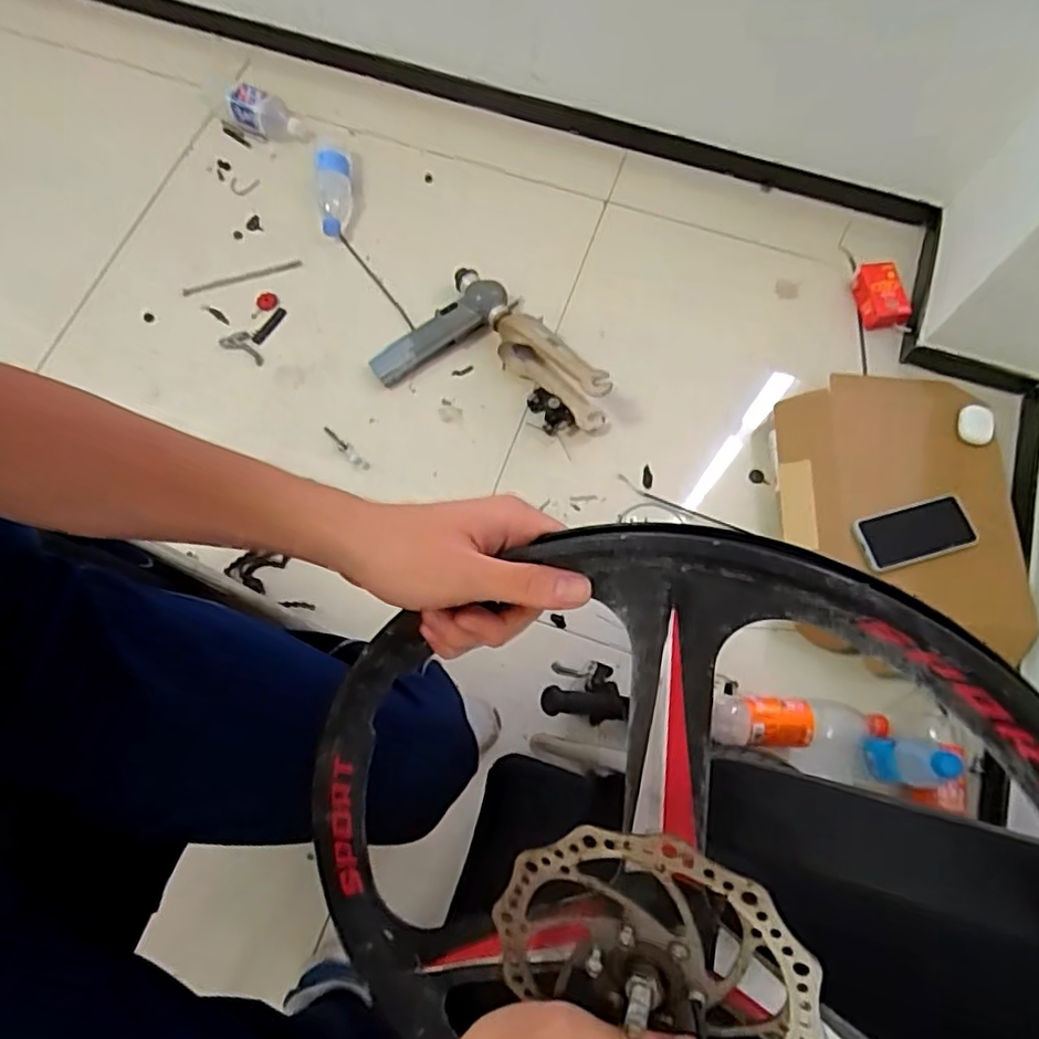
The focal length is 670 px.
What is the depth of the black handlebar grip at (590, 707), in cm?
88.2
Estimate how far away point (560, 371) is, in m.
1.041
